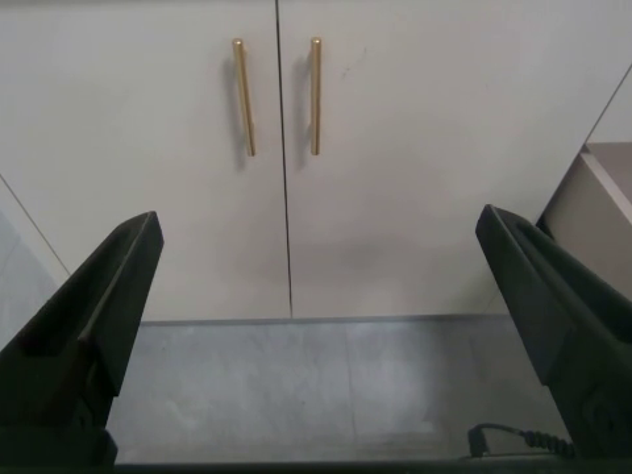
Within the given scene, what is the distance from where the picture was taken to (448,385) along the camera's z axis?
0.965 metres

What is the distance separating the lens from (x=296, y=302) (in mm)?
873

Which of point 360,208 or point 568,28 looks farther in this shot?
point 360,208

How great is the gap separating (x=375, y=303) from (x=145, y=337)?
55.5 centimetres

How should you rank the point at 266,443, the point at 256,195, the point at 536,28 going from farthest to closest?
the point at 266,443 > the point at 256,195 > the point at 536,28

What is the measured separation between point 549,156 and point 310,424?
67.6cm

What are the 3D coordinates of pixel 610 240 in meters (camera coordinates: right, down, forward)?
(0.390, 0.005, 0.585)

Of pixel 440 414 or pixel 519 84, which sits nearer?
pixel 519 84

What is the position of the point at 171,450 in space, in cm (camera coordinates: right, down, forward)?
(-29.6, 44.0, 84.9)

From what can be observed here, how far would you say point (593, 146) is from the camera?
606mm

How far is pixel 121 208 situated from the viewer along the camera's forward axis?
0.637 m

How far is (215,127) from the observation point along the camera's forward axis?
1.760ft

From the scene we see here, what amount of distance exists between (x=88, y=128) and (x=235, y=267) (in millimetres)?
344

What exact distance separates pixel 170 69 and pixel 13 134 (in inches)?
9.42

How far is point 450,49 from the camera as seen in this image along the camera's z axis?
478 mm

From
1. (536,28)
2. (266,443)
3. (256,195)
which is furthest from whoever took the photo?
(266,443)

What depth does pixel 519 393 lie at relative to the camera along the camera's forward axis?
3.147 feet

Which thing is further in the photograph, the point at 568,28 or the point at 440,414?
the point at 440,414

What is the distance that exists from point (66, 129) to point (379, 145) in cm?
40.5

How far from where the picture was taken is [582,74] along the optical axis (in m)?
0.517

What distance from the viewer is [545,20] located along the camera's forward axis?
461mm

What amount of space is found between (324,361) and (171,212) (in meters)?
0.530

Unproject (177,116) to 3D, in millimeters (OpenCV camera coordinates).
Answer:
(-172, -149, 519)
